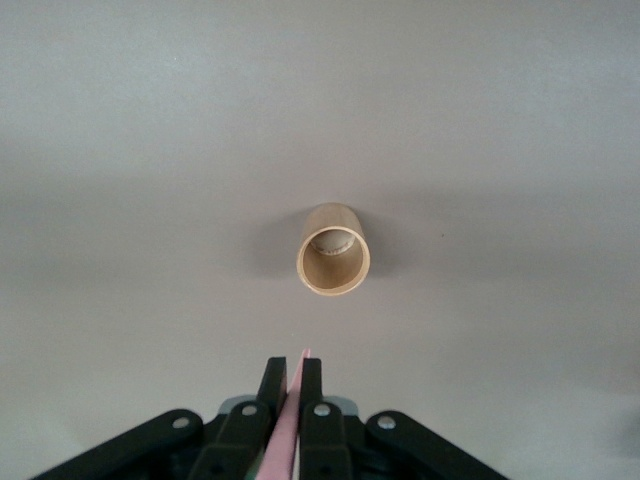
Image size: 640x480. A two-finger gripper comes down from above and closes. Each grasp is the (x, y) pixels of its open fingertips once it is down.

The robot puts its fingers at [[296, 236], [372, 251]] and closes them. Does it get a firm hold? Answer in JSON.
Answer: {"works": true}

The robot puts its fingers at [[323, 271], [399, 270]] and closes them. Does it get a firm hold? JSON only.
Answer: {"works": false, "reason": "slips"}

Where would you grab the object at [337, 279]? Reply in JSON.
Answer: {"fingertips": [[299, 231], [364, 228]]}

